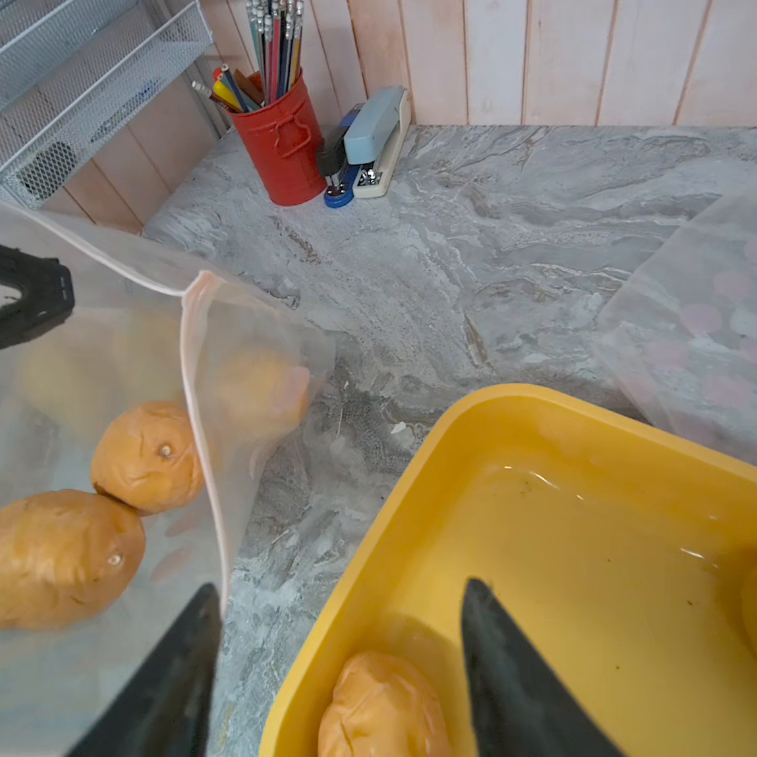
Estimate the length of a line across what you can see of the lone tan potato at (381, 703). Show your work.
Real size: about 5.7 cm
Opposite edges: (329, 703), (441, 703)
Size in the image = 441 - 329 = 112 px
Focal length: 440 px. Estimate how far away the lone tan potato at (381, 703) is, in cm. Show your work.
Distance = focal length * real size / size in the image = 440 * 5.7 / 112 = 22.4 cm
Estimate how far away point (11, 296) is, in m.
0.154
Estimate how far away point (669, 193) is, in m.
0.395
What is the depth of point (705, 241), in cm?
35.7
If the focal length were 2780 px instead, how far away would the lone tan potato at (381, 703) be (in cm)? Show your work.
Distance = focal length * real size / size in the image = 2780 * 5.7 / 112 = 141.5 cm
